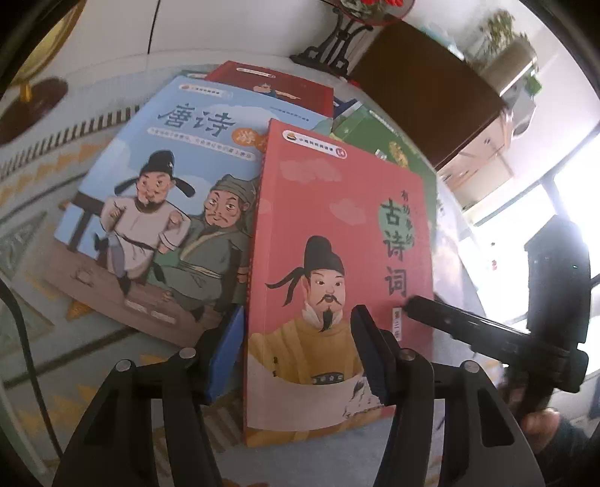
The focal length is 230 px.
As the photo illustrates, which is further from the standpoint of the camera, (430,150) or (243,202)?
(430,150)

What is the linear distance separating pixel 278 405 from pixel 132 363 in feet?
0.264

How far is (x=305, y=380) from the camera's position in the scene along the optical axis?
0.116 meters

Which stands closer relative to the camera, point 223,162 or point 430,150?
point 223,162

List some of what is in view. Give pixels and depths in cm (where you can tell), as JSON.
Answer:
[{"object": "counter", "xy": [75, 356]}, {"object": "red book", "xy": [337, 262], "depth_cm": 14.5}, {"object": "blue book", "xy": [161, 210], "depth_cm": 12.0}]

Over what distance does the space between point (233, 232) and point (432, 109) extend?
20.52 inches

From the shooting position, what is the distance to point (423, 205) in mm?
202

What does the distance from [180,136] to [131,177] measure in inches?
1.92

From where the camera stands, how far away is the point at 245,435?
9.5cm

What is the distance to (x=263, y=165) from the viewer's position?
144 mm

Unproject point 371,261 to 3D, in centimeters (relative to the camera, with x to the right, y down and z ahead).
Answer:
(5.2, 0.8, 15.7)

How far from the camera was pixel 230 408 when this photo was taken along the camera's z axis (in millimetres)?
104

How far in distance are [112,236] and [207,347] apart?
0.299ft

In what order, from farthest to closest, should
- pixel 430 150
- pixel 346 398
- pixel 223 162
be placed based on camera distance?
pixel 430 150
pixel 223 162
pixel 346 398

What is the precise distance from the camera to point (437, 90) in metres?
0.346

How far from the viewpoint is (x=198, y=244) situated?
12.2 cm

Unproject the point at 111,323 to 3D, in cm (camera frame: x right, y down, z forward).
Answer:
(-10.6, 4.2, 9.3)

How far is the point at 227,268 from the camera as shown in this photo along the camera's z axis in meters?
0.123
